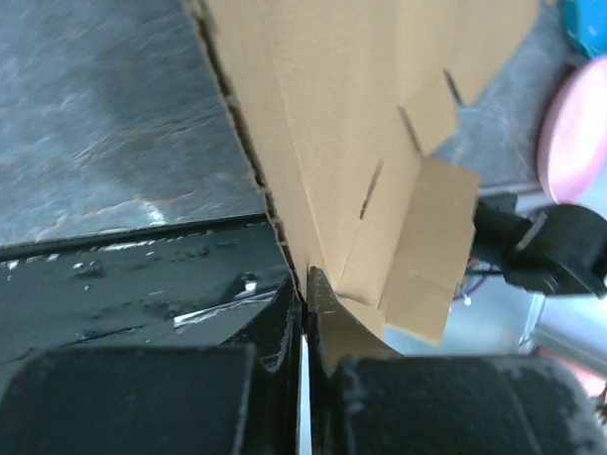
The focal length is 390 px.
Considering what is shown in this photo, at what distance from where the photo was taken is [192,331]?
29.1cm

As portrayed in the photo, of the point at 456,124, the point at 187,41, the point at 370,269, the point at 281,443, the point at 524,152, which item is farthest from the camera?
the point at 524,152

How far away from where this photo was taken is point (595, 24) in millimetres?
471

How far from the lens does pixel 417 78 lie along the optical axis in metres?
0.335

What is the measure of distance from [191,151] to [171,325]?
4.93 inches

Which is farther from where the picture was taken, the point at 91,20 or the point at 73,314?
the point at 73,314

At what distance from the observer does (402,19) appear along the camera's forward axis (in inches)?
11.93

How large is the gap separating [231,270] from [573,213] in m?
0.313

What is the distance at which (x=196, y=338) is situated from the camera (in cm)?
29.4

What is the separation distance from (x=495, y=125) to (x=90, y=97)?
0.413 m

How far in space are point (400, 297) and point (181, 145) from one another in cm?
21.2

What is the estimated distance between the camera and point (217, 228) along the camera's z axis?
0.919ft

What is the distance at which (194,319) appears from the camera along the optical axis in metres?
0.289

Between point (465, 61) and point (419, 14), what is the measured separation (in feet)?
0.292

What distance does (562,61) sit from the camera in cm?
49.0

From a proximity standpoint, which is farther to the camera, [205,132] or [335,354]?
[205,132]

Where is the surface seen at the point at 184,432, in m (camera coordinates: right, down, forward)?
(-0.009, 0.016, 0.030)

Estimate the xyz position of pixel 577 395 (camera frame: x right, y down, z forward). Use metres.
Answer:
(0.023, 0.014, 0.032)

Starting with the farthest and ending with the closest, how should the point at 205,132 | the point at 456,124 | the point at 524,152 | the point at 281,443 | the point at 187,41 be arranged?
1. the point at 524,152
2. the point at 456,124
3. the point at 205,132
4. the point at 187,41
5. the point at 281,443

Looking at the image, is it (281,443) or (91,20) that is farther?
(91,20)

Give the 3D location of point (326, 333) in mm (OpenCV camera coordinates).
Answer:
(5, 24, 86)

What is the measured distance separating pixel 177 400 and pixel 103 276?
9.52 inches

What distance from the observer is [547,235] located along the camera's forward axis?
1.148ft
